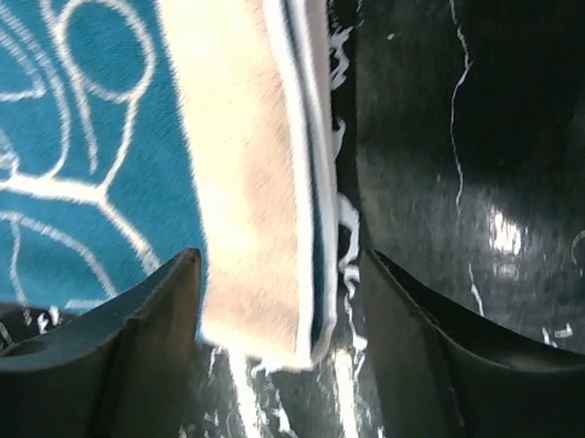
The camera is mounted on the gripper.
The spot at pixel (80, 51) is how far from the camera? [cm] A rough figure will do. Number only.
19
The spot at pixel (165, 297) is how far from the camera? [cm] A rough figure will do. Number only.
11
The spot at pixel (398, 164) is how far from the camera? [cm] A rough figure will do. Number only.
19
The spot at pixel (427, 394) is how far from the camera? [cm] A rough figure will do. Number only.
8
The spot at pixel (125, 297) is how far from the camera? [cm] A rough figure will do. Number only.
10
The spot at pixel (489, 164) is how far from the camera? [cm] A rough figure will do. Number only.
17
